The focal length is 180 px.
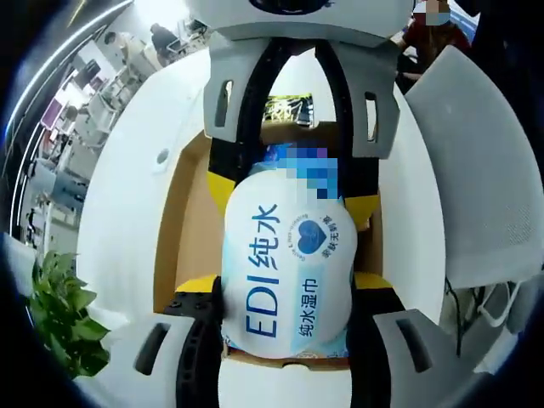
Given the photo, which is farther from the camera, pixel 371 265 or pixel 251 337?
pixel 371 265

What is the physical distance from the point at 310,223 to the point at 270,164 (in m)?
0.042

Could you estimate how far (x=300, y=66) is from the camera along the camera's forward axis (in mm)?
405

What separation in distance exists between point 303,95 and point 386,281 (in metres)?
0.388

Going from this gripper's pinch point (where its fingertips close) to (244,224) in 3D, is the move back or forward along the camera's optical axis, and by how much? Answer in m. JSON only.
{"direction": "back", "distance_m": 0.026}

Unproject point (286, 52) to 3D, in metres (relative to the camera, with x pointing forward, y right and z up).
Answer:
(0.074, 0.003, 0.078)

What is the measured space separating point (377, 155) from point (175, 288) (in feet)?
1.063

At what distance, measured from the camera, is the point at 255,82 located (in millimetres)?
78

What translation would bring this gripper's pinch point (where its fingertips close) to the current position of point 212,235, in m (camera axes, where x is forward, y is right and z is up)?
(0.122, -0.095, -0.005)

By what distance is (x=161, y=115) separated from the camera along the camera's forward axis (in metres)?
0.454

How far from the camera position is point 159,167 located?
364 mm

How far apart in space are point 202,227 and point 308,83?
0.388m

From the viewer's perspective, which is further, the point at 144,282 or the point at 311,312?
the point at 144,282

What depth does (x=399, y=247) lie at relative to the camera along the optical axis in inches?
8.85

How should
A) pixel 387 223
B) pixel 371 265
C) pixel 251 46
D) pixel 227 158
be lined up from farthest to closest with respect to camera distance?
pixel 387 223, pixel 371 265, pixel 227 158, pixel 251 46

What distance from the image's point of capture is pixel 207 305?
0.219 feet

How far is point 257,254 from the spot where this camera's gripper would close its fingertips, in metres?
0.040

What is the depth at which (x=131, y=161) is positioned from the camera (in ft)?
1.341

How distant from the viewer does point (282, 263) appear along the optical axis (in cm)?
8.7

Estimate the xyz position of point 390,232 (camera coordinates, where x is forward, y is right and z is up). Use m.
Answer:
(0.235, 0.170, -0.054)

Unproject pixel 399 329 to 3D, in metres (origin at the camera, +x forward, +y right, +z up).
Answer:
(0.043, 0.046, -0.051)

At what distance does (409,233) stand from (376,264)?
4.95 inches

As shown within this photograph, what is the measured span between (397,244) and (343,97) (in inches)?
9.67

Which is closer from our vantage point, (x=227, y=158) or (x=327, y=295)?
(x=327, y=295)

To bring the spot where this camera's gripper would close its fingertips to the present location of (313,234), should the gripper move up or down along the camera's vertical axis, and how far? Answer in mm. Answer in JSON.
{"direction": "up", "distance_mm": 32}

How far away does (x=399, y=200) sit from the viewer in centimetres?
24.9

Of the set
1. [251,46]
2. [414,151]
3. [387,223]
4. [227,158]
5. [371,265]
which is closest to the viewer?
[251,46]
